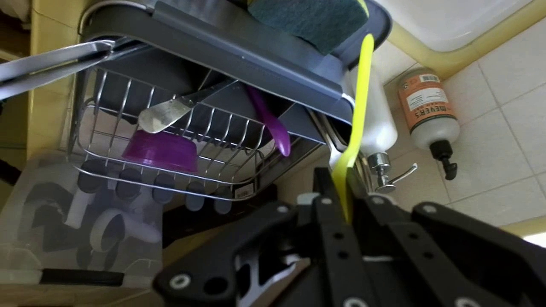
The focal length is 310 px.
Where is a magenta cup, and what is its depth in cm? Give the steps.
Location: (162, 150)
Endpoints: (129, 143), (197, 157)
Size in the image = sqrt((197 - 129)^2 + (157 - 143)^2) = 69 px
Real size ≈ 10.4 cm
Distance = focal length * real size / size in the image = 310 * 10.4 / 69 = 46.7 cm
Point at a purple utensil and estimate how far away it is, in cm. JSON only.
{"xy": [274, 125], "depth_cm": 34.9}
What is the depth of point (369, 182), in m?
0.408
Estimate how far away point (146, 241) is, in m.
0.685
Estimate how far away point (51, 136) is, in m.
0.626
